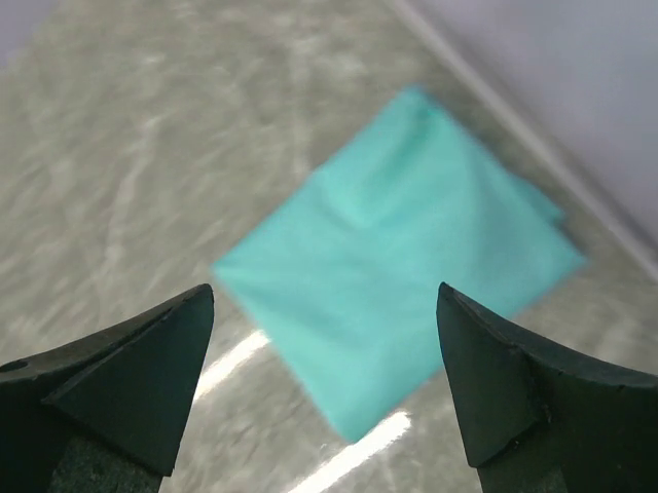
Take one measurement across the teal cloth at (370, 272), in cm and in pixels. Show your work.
Physical size ≈ 23.7 cm
Opposite edges: (275, 347), (503, 169)
Apparent size = √((503 - 275)² + (347 - 169)²) = 289 px
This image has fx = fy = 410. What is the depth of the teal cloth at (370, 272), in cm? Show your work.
Distance from the camera = focal length × physical size / apparent size = 410 × 23.7 / 289 = 33.6 cm
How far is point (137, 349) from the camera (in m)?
0.094
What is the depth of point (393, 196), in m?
0.327
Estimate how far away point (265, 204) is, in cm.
38.6
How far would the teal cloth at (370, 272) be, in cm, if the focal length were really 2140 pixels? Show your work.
Distance from the camera = focal length × physical size / apparent size = 2140 × 23.7 / 289 = 175.5 cm
